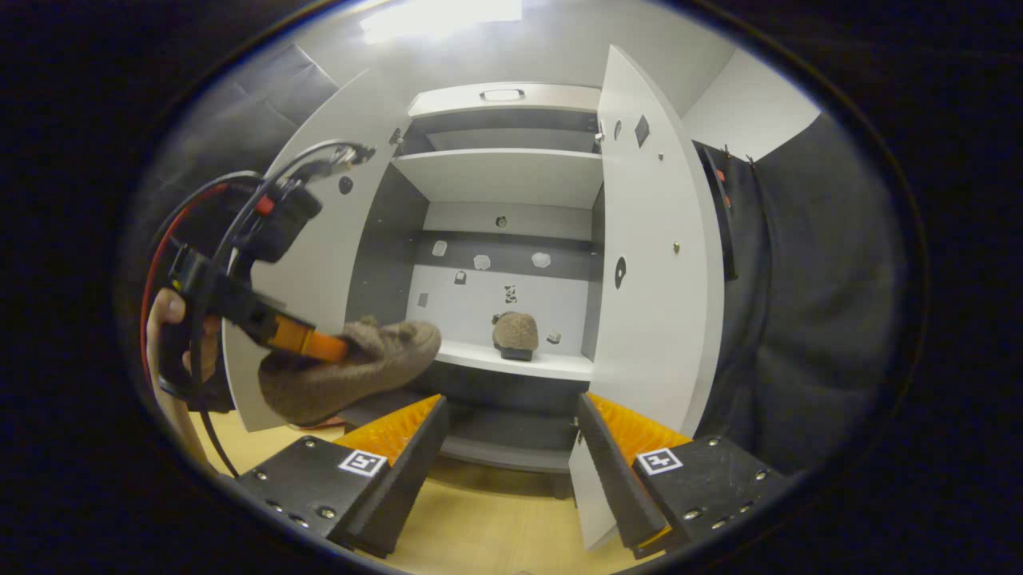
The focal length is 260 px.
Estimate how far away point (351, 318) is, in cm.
45.9
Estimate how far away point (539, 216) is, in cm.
69.2
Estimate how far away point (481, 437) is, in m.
0.419
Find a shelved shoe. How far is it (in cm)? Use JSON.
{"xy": [515, 333], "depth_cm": 42.1}
